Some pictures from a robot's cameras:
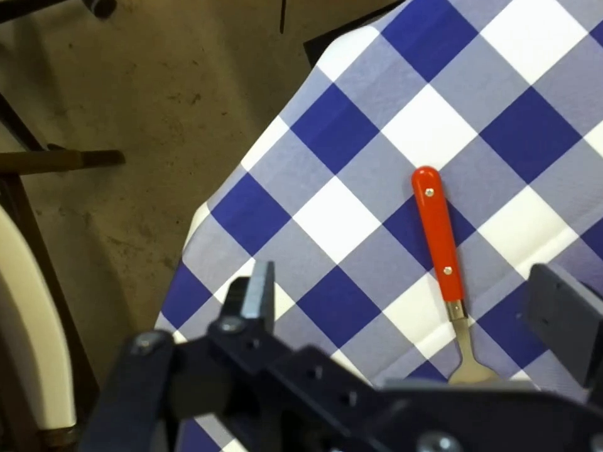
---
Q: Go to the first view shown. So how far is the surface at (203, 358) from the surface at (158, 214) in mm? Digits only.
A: 1090
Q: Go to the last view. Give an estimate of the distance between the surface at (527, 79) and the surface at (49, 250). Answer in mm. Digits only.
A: 1259
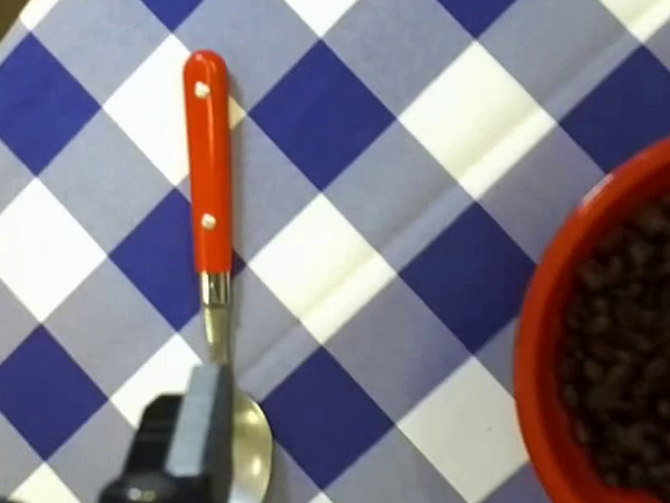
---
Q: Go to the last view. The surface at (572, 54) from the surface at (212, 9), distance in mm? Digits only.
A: 137
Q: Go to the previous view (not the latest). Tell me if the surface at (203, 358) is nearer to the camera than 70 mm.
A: No.
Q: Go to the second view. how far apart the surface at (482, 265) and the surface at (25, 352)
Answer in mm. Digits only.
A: 191
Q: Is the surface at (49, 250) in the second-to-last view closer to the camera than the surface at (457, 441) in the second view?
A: No.
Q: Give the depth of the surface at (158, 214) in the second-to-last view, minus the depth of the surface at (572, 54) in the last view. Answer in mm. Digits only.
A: 809
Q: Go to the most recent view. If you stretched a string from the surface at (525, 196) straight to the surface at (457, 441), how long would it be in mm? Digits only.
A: 97
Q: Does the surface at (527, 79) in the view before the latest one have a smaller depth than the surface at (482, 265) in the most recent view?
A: Yes.
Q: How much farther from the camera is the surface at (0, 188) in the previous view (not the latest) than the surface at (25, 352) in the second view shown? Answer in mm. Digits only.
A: 415
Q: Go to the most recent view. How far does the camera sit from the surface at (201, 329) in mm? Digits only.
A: 363
